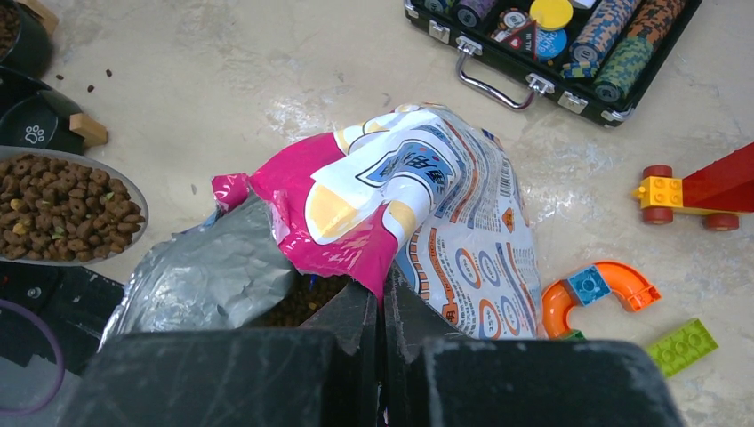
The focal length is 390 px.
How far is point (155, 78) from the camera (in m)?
0.53
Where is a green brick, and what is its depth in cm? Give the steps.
Location: (686, 344)
Edge pixels: (673, 333), (691, 363)
Size in the image = √((691 − 673)² + (363 − 333)²) = 35 px
True size ≈ 3.2 cm
Depth = focal length × true size / size in the image = 390 × 3.2 / 35 = 35.7 cm
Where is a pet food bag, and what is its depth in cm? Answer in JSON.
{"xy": [394, 189], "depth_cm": 13.8}
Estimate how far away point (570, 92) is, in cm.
42.8
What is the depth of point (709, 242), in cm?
41.8
